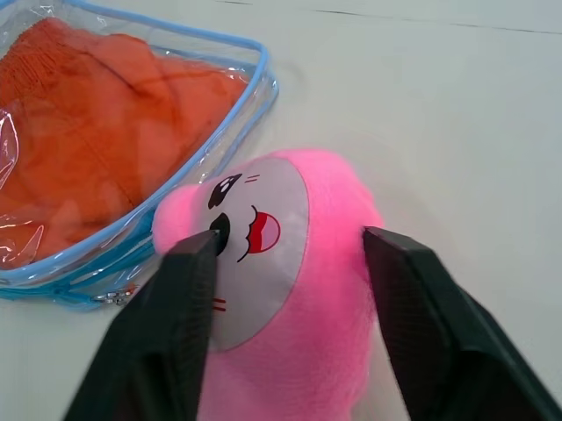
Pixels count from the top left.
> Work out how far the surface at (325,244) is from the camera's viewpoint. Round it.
Roughly 9 cm
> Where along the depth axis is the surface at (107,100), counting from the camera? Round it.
Roughly 19 cm
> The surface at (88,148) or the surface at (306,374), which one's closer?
The surface at (306,374)
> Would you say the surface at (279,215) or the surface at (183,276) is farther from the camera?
The surface at (279,215)
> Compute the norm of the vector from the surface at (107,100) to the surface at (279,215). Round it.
Roughly 15 cm
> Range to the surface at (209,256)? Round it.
Roughly 9 cm
